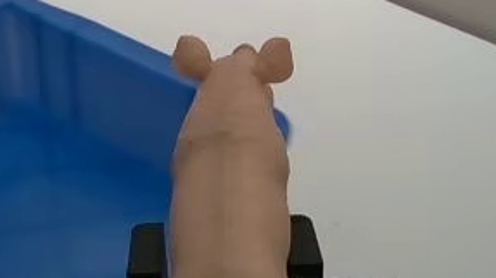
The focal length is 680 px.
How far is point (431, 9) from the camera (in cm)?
50.8
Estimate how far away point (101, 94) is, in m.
0.360
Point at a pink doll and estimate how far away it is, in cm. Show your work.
Location: (228, 190)
Endpoints: (169, 211), (287, 209)
Span in pixels = √((287 - 169)² + (211 - 209)²) = 118 px
Real span ≈ 2.7 cm
Distance from the camera = focal length · real span / span in pixels = 680 · 2.7 / 118 = 15.6 cm
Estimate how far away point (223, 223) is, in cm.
14.9
